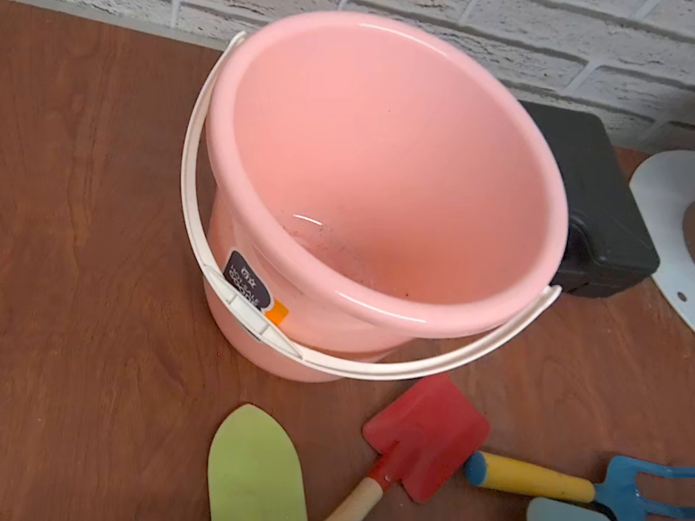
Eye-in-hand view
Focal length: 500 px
[request] What depth does the camera see point <521, 8> at?
A. 89.3 cm
B. 127.3 cm
C. 44.0 cm
D. 62.7 cm
[reply] D
[request] Give me the range from the camera to point <639, 456>.
A. 52.5 cm
B. 246.7 cm
C. 147.3 cm
D. 87.9 cm
[reply] A
[request] depth of point <676, 243>
A. 68.5 cm
B. 337.1 cm
C. 116.5 cm
D. 198.2 cm
[reply] A
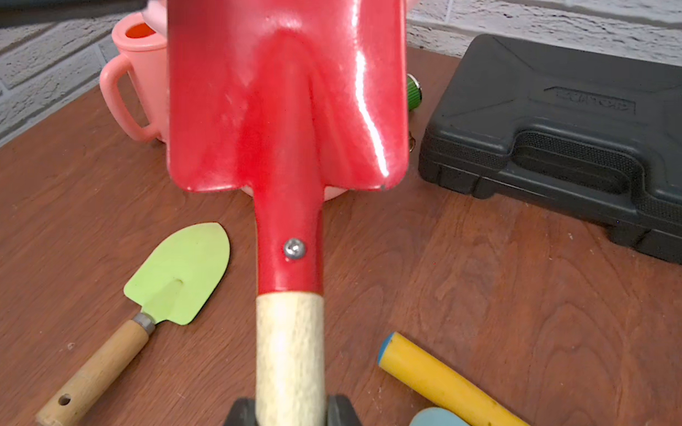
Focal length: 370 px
[request] What depth does the camera see point <414, 313> at?
A. 30.1 cm
B. 14.2 cm
C. 20.7 cm
D. 44.0 cm
[reply] A
[request] Give me the range from the camera to point <32, 388>.
A. 13.9 cm
B. 26.2 cm
[reply] B
[request] depth of point <497, 195>
A. 79.2 cm
B. 37.6 cm
[reply] B
